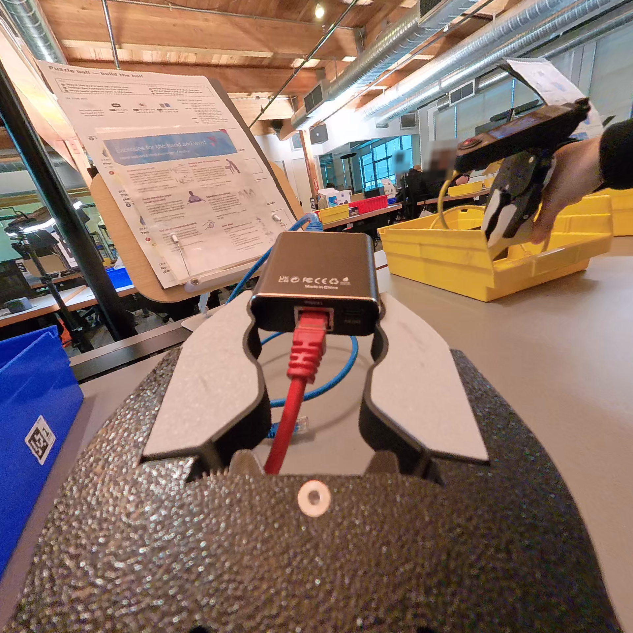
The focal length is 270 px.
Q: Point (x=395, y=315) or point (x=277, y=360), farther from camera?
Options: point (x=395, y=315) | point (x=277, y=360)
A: point (x=277, y=360)
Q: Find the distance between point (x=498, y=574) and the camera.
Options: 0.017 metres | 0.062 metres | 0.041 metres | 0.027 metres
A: 0.041 metres
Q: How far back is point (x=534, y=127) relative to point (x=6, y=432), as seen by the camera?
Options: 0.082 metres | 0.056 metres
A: 0.082 metres
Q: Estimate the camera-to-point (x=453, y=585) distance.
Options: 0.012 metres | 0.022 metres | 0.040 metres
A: 0.040 metres
